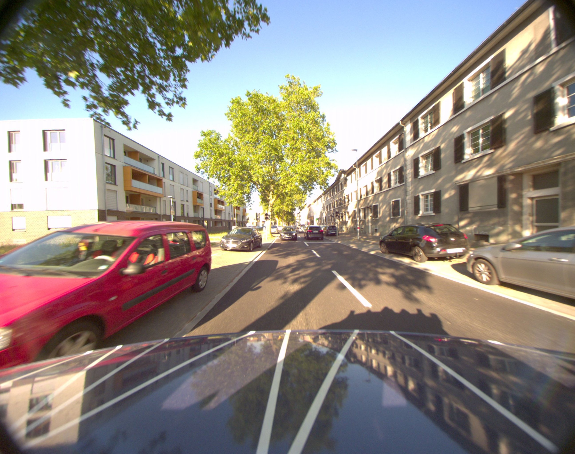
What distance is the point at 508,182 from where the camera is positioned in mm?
8841

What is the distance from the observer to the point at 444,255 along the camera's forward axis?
23.4ft

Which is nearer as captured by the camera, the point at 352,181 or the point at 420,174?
the point at 420,174

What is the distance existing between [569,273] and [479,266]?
1.75 m

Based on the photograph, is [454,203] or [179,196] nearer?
[454,203]

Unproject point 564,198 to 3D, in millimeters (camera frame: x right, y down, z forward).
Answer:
(9630, -1073, 7057)

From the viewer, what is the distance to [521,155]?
843cm

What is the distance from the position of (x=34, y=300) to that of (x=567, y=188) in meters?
13.3

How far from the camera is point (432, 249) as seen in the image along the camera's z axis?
23.9 feet

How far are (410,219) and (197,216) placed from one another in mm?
40907

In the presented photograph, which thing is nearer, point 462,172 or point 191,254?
point 191,254

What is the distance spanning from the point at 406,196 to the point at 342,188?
20559 mm

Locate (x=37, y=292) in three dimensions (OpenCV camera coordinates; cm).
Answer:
(-271, 68, 218)

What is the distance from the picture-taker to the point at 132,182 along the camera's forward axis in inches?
966

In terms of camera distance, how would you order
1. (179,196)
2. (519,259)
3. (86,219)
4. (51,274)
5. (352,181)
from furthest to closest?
(179,196), (352,181), (86,219), (519,259), (51,274)

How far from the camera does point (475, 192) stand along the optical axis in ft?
34.7

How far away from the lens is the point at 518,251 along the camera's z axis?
4.16m

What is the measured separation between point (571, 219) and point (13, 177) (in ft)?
135

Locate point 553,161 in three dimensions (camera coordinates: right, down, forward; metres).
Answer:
(9.47, -2.40, 7.21)

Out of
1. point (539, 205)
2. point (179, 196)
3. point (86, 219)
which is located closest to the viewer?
point (539, 205)

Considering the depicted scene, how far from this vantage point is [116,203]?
23.3 meters

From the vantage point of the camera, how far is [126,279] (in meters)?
2.50

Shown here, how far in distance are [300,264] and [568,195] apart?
380 inches
